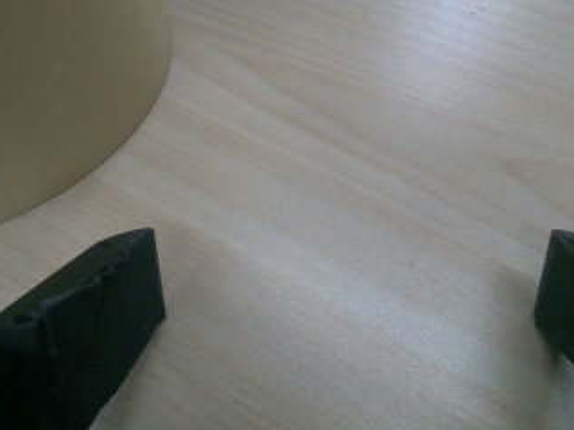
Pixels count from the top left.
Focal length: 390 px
Query: camera to the cream container @ x=31, y=108 distance pls
No need to be exact. Say it as you would aloud.
Result: one hundred three millimetres
Query: Distance of the surface at x=465, y=24 from the lens? No need to be exact. Say it as you would aloud.
Result: one hundred forty-eight millimetres
Query: Which lies at the greater depth: the surface at x=506, y=291 or the surface at x=547, y=86?
Result: the surface at x=547, y=86
Query: Which is the far one, the surface at x=513, y=36 or the surface at x=499, y=262?
Result: the surface at x=513, y=36
Query: camera to the surface at x=226, y=305 distance pls
No need to be exact. Say it as you would aloud.
Result: one hundred five millimetres
